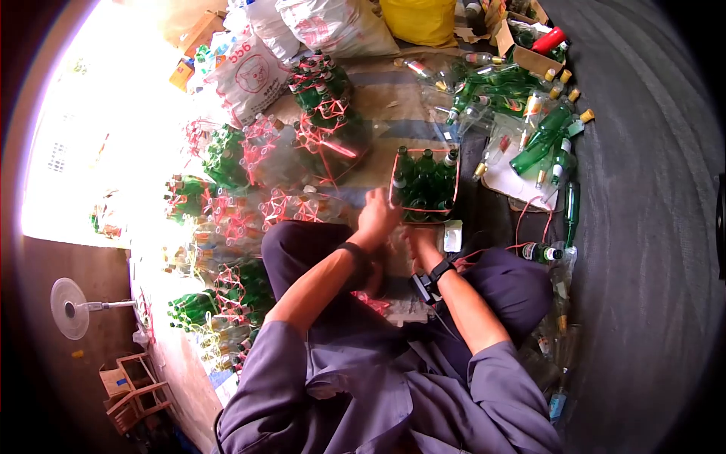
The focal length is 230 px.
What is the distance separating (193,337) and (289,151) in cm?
122.2

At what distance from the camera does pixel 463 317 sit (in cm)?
35.2

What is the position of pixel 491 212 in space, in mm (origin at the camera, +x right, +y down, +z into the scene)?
(417, -54, 788)

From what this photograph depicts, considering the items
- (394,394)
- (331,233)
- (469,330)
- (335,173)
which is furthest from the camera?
(335,173)

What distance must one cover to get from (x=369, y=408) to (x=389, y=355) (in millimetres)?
183

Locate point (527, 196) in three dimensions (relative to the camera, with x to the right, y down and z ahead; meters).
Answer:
(0.555, -0.116, 0.742)

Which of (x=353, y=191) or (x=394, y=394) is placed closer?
(x=394, y=394)

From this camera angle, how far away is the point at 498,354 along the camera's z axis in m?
0.26

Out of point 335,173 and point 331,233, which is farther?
point 335,173

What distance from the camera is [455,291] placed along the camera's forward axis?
0.39m

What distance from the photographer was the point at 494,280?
41.2cm

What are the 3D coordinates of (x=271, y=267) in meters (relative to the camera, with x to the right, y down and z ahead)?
(-0.210, 0.078, 0.418)

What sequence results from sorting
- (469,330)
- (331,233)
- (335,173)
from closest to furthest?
(469,330) → (331,233) → (335,173)

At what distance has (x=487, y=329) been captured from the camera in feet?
1.02

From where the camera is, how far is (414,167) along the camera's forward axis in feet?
2.23

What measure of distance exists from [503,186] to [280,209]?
0.77m

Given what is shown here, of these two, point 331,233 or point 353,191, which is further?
point 353,191

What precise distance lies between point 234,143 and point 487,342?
108.7 cm

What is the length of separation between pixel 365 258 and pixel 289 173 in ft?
1.80

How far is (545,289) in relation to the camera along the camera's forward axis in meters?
0.32

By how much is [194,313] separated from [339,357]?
809mm

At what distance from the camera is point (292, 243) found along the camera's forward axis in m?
0.42

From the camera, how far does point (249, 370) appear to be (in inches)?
8.32
